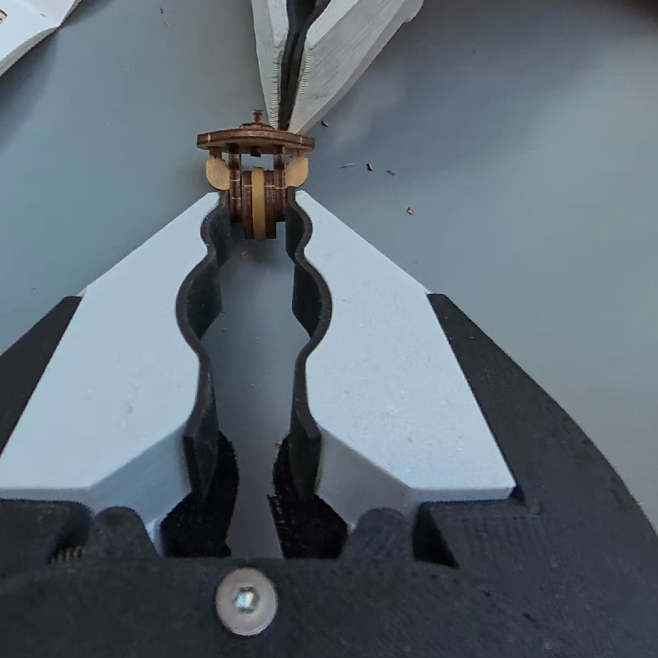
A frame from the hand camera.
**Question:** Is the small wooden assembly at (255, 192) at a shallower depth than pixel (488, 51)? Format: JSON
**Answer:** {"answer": true}

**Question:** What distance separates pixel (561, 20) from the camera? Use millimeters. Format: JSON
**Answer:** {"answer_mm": 235}

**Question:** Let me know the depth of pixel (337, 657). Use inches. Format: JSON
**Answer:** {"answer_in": 2.1}

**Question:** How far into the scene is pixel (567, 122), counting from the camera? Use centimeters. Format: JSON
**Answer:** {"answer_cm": 22.7}

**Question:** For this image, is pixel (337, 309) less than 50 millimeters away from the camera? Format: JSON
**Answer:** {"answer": false}

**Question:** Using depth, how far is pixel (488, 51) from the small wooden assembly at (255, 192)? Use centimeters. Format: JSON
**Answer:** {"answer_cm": 14.4}

